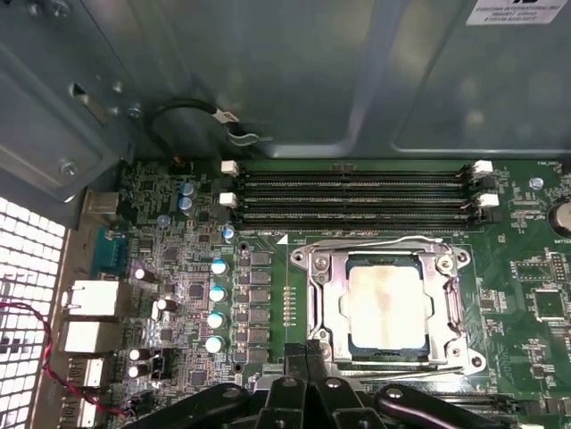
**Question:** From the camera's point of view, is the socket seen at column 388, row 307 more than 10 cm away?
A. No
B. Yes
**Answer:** B.

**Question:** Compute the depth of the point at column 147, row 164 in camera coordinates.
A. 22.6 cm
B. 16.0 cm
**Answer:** A.

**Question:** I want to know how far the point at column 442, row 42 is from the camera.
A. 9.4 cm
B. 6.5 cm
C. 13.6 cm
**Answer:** C.

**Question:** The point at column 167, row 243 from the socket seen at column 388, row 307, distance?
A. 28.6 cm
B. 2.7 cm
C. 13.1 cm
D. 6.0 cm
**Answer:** C.

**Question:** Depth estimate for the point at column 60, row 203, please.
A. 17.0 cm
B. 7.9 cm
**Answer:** A.

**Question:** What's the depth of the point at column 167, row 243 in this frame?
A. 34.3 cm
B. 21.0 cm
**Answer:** B.

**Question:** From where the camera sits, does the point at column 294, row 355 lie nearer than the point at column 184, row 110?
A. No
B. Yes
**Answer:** B.

